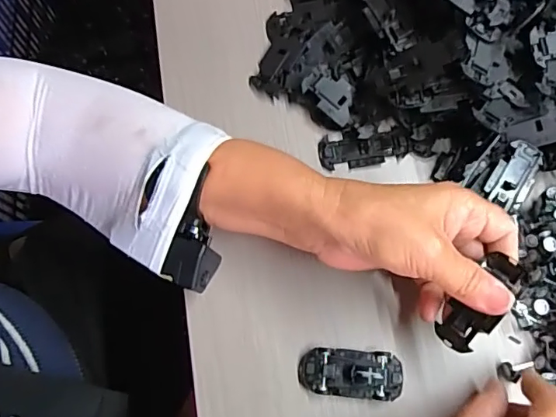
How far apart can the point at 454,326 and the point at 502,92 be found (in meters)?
0.16

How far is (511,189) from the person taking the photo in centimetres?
35.9

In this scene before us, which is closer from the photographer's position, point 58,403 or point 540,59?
point 540,59

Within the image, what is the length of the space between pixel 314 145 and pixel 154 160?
13.0 centimetres

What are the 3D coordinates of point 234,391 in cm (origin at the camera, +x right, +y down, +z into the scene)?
(-2.9, 12.2, 33.4)

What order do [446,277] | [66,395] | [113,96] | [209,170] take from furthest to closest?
[66,395] → [113,96] → [209,170] → [446,277]

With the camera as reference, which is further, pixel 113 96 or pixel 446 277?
pixel 113 96

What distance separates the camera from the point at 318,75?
37.4 cm

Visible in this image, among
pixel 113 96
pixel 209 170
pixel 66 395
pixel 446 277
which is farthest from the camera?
pixel 66 395

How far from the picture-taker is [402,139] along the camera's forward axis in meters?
0.38

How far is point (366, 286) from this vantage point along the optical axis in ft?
1.15

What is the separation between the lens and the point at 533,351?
34.1 centimetres

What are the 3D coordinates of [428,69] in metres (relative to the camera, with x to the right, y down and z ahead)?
(0.102, -0.094, 0.339)

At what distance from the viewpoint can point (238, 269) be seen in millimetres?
347

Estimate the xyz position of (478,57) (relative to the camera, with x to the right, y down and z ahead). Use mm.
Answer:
(133, -100, 330)

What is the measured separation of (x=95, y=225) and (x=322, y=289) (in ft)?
0.54

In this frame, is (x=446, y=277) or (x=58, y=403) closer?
(x=446, y=277)

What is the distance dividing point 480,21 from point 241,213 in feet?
0.67

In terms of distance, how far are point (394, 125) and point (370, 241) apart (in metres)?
0.14

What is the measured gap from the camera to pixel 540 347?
13.43 inches

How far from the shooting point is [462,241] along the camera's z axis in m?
0.31

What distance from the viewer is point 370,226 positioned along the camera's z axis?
278mm

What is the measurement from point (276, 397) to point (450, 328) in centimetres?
12.2
